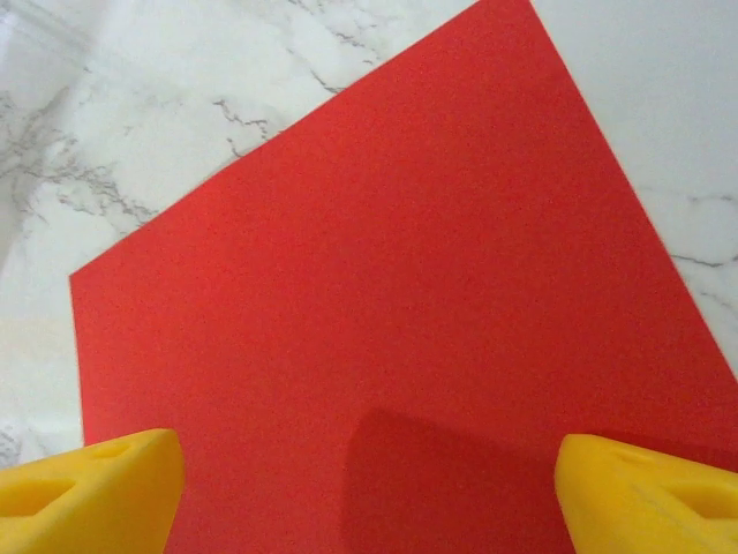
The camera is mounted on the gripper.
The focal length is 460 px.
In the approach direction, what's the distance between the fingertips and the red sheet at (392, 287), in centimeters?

3.7cm from the fingertips.

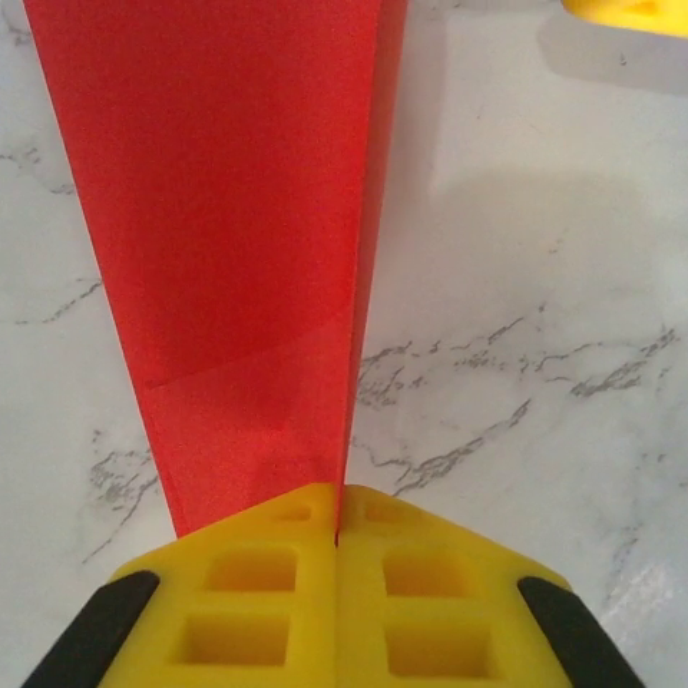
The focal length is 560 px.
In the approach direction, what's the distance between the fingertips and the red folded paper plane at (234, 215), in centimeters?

4.6cm from the fingertips.

